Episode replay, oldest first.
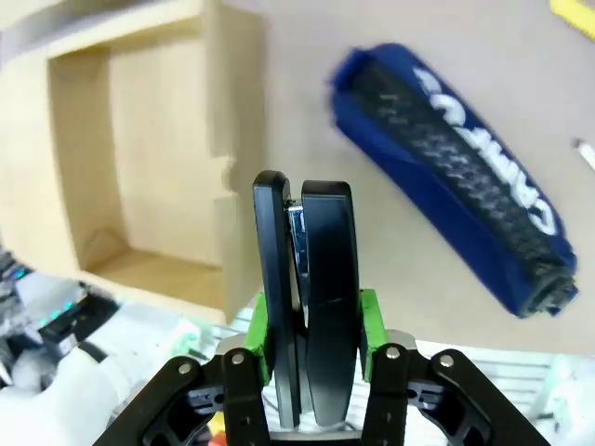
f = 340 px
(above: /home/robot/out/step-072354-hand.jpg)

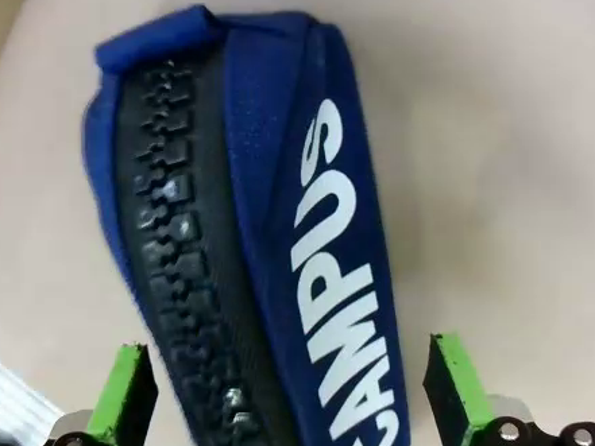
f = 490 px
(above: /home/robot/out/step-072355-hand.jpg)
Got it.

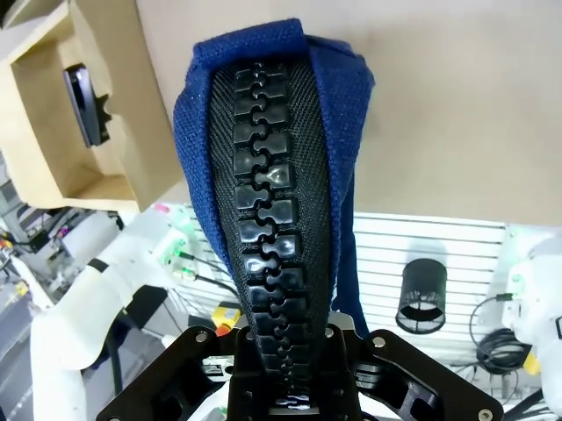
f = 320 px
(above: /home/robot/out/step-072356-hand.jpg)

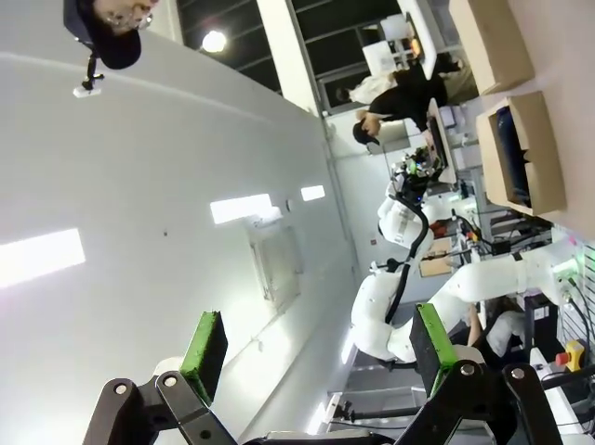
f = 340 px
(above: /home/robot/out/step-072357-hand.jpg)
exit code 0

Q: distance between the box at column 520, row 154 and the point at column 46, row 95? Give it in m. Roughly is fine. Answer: 2.01 metres
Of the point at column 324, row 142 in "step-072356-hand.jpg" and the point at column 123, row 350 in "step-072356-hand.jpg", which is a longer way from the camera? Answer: the point at column 123, row 350 in "step-072356-hand.jpg"
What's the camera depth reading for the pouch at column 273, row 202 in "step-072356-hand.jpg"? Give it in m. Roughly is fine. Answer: 0.07 metres
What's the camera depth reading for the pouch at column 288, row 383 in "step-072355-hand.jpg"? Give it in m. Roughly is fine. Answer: 0.12 metres
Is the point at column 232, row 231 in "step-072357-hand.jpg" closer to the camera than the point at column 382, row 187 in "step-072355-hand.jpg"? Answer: no
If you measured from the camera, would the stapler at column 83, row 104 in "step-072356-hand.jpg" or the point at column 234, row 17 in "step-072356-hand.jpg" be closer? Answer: the point at column 234, row 17 in "step-072356-hand.jpg"
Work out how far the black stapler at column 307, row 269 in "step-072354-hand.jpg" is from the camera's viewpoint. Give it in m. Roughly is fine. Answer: 0.12 metres
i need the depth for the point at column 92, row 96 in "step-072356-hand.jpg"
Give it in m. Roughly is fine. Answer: 0.34 metres
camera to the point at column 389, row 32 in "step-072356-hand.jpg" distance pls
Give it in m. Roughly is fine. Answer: 0.21 metres
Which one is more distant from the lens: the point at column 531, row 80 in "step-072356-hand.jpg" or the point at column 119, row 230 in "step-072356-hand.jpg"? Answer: the point at column 119, row 230 in "step-072356-hand.jpg"
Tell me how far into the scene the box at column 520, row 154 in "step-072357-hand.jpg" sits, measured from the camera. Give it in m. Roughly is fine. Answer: 0.57 metres
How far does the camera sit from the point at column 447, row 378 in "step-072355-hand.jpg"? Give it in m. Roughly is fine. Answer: 0.12 metres
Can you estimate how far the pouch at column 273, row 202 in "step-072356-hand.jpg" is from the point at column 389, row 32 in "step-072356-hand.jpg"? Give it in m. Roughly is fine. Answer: 0.22 metres
